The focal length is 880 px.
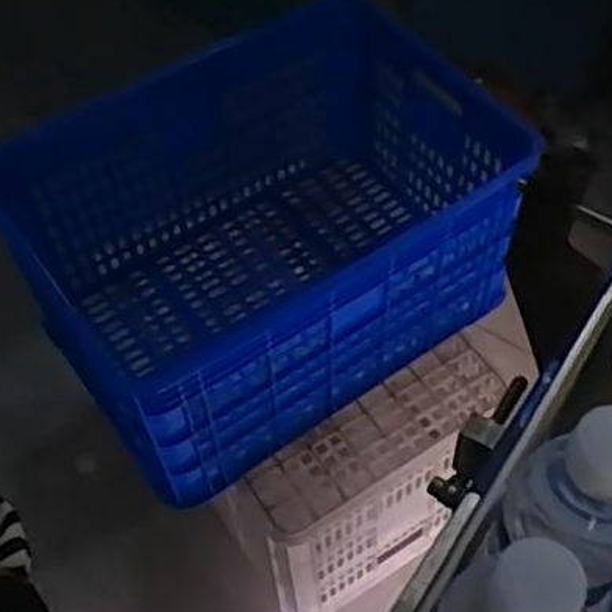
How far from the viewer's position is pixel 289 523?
1.122 meters

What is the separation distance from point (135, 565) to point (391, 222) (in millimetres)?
677

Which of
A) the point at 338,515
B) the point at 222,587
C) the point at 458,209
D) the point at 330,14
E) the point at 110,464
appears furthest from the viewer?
the point at 110,464

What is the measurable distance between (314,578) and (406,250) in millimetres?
532

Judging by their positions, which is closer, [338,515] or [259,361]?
[259,361]

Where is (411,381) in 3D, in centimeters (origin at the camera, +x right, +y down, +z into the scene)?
(14.7, 10.6, 122.2)

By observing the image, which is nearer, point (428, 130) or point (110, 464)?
point (428, 130)

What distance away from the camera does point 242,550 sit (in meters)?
1.435

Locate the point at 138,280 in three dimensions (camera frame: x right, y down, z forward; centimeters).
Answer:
(-25.5, -3.9, 135.8)

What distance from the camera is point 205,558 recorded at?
4.699 feet

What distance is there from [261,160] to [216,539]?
2.049 ft

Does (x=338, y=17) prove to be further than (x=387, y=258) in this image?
Yes

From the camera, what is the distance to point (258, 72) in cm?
129.7

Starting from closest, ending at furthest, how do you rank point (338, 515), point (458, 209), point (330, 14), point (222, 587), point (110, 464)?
1. point (458, 209)
2. point (338, 515)
3. point (330, 14)
4. point (222, 587)
5. point (110, 464)

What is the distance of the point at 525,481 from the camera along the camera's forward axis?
415 millimetres

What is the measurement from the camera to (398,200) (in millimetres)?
1415

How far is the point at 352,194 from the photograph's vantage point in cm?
145.7

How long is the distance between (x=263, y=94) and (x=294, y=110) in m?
0.062

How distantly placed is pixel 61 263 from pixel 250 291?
10.85 inches

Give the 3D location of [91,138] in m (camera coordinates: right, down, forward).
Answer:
(-0.290, -0.227, 1.211)

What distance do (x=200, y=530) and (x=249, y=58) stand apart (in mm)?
761

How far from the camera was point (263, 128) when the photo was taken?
1373 mm

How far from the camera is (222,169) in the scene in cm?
129.4
